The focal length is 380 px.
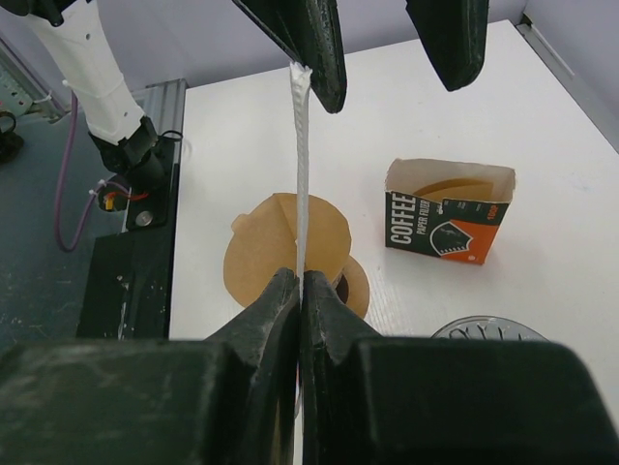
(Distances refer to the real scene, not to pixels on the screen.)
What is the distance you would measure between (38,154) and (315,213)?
74.1 centimetres

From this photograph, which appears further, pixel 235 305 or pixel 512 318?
pixel 235 305

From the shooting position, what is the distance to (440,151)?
62.4 cm

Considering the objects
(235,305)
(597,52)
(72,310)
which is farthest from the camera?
(597,52)

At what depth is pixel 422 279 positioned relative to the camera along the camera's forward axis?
0.510 metres

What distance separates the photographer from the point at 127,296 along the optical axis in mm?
561

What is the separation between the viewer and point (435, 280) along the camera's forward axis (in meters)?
0.506

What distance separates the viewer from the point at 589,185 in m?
0.548

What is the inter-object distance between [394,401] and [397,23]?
0.893 metres

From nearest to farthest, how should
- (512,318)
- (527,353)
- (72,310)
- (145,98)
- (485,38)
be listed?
(527,353)
(485,38)
(512,318)
(72,310)
(145,98)

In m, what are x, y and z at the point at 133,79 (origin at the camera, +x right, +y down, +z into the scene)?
(-0.380, -0.328, 0.826)

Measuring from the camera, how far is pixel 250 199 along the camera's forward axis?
0.629 metres

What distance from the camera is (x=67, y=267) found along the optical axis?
1.996 ft

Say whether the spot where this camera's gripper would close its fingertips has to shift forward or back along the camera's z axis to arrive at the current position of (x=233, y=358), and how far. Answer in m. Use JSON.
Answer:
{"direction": "back", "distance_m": 0.112}

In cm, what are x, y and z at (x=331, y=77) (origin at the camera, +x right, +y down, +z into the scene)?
(0.8, -4.9, 12.2)

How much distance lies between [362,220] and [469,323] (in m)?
0.309

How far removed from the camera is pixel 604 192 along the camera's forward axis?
0.539 meters

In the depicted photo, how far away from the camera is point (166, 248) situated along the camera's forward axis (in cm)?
59.8

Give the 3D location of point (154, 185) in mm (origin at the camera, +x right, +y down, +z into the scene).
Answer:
(-262, -75, 648)

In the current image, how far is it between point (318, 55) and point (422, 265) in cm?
43.9

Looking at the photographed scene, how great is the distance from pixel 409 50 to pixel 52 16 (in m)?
0.637

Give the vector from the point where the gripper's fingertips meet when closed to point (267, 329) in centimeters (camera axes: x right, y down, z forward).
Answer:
(-0.6, 0.4, -6.5)

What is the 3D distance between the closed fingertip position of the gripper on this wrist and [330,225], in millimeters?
158

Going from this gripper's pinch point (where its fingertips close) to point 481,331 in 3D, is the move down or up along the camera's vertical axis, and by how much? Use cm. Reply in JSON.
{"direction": "down", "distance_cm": 5.7}

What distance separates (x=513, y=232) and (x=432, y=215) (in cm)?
15.9

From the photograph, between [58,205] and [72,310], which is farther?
[58,205]
